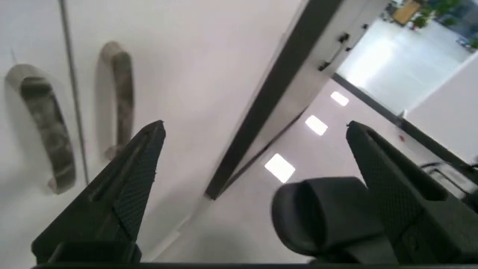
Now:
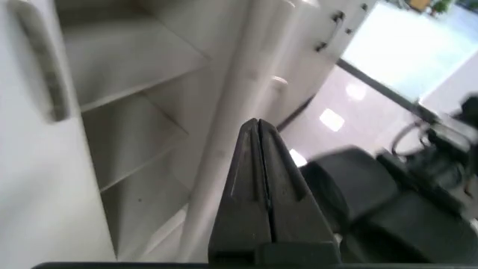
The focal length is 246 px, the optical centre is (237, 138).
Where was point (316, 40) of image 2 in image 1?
[321, 61]
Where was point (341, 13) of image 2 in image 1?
[347, 35]
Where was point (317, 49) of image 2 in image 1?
[320, 69]
